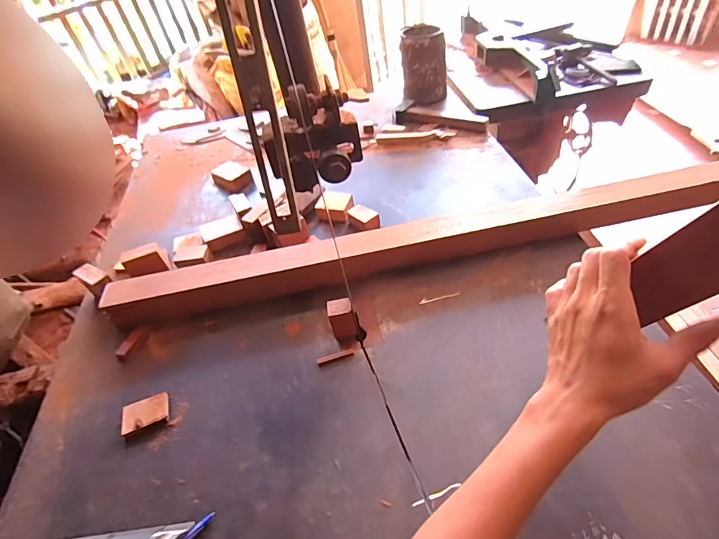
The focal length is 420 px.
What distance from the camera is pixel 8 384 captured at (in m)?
0.742

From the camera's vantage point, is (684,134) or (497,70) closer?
(497,70)

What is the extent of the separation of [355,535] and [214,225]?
0.606m

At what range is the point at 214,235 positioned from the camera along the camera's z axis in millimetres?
840

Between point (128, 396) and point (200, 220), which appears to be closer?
point (128, 396)

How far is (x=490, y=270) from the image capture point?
2.207 ft

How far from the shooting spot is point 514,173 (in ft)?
2.848

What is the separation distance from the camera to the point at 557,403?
12.17 inches

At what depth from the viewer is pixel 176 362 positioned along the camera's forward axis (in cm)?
65.4

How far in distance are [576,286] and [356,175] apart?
2.159ft

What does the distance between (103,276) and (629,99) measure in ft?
4.686

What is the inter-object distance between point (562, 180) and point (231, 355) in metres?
1.476

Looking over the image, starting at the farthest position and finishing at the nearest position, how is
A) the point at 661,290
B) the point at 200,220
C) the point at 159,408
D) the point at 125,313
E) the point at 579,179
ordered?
the point at 579,179, the point at 200,220, the point at 125,313, the point at 159,408, the point at 661,290

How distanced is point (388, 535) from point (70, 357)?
1.820ft

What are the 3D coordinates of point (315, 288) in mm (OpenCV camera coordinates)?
(-72, 33, 742)

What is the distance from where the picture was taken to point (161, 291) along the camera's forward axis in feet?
2.233

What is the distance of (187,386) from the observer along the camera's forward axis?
62.1 centimetres

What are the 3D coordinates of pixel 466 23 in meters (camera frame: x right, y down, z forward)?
(0.417, -0.948, 1.595)

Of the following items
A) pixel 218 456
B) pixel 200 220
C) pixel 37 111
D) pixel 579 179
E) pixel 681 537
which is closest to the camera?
pixel 681 537

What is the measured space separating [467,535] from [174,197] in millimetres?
921

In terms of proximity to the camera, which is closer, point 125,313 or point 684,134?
point 125,313

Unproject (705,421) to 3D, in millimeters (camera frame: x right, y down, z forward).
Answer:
(409, 179, 458)

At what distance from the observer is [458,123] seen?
1020 millimetres
